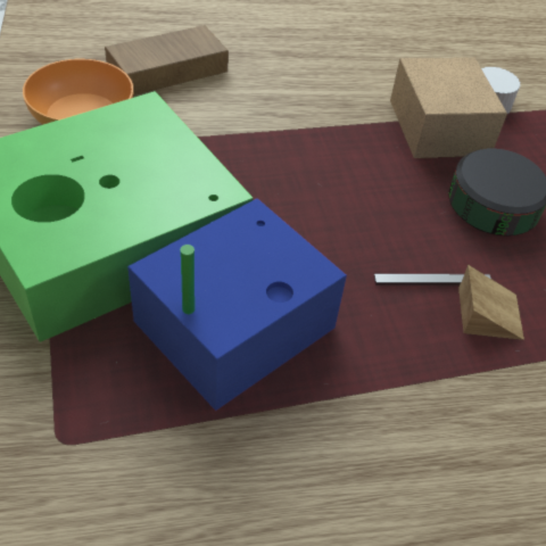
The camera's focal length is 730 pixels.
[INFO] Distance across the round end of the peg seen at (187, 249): 0.8 centimetres
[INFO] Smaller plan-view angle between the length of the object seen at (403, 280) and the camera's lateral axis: 3 deg
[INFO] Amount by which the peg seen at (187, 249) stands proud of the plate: 5.7 centimetres
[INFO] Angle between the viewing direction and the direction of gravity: 41 deg
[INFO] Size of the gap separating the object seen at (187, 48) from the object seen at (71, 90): 0.7 centimetres
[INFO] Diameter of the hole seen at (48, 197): 5.1 centimetres
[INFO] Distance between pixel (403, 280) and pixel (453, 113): 18.0 centimetres
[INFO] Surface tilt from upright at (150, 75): 1 deg
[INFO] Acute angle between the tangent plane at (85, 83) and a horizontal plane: 46 deg
